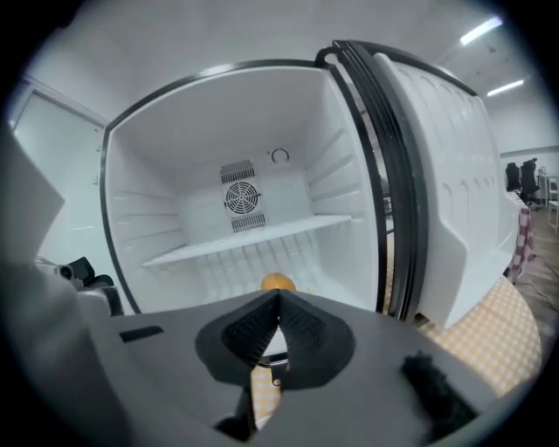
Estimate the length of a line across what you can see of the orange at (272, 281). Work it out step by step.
Real size ~ 6.2 cm
Endpoints: (261, 281), (293, 282)
Apparent size = sqrt((293 - 261)**2 + (282 - 281)**2) = 32 px
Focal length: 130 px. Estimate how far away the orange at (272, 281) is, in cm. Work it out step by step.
Depth = focal length * real size / apparent size = 130 * 6.2 / 32 = 25.2 cm
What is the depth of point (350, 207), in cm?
18.7
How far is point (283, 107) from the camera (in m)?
0.196
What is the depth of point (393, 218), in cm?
12.7
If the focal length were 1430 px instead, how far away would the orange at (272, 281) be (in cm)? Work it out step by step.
Depth = focal length * real size / apparent size = 1430 * 6.2 / 32 = 277.1 cm
